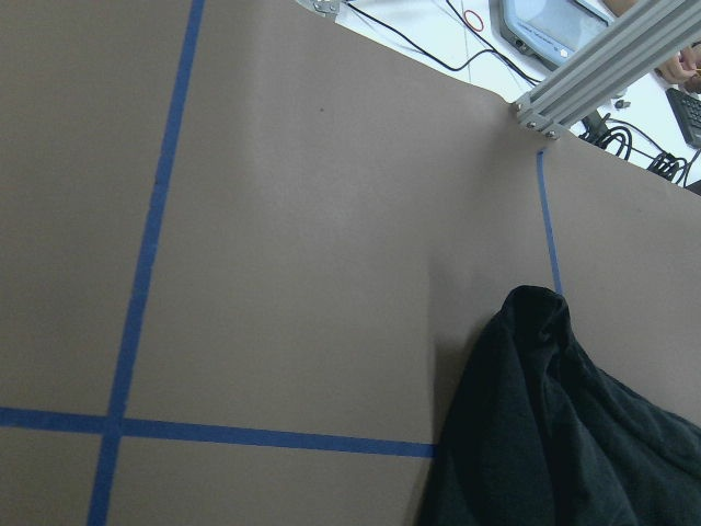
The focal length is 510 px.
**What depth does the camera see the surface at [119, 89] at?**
About 370 millimetres from the camera.

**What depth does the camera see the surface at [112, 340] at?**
About 308 millimetres from the camera.

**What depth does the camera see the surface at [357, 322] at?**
About 397 millimetres from the camera.

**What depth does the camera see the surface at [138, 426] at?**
About 298 millimetres from the camera.

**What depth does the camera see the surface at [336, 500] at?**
About 339 millimetres from the camera.

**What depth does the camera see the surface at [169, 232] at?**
About 350 millimetres from the camera.

